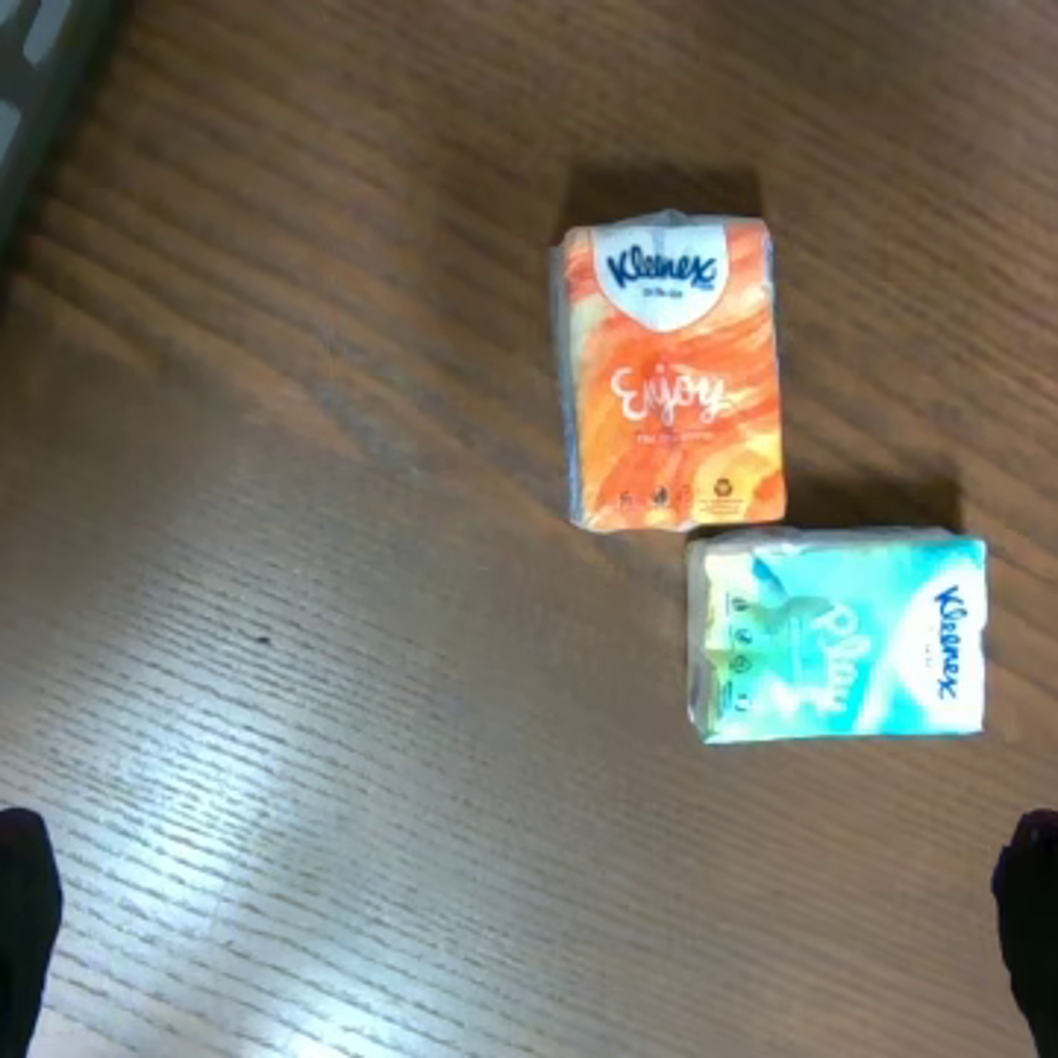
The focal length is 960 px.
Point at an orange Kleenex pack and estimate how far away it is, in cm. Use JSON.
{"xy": [659, 277], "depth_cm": 22.9}
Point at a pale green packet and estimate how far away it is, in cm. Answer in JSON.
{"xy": [836, 615], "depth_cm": 23.7}
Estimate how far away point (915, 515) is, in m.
0.27
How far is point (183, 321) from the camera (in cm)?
24.8
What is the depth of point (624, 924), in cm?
27.4
